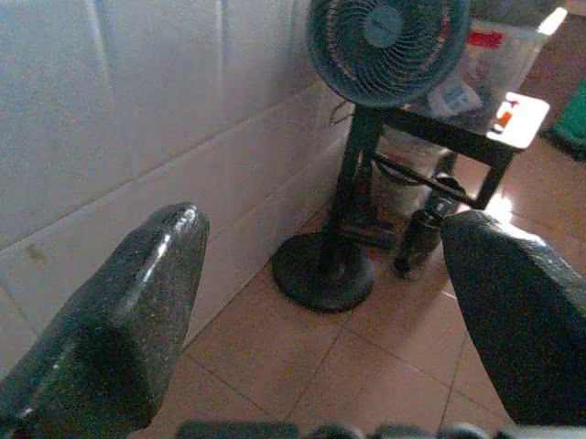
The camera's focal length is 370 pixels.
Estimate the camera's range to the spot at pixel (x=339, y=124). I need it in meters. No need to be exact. 1.02 meters.
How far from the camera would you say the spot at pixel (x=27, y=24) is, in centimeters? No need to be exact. 31 centimeters.
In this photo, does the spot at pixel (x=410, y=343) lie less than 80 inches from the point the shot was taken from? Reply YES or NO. YES.
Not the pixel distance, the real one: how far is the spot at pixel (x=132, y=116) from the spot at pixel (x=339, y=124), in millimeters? 676 millimeters.
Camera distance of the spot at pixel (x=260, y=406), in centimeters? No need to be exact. 80 centimeters.
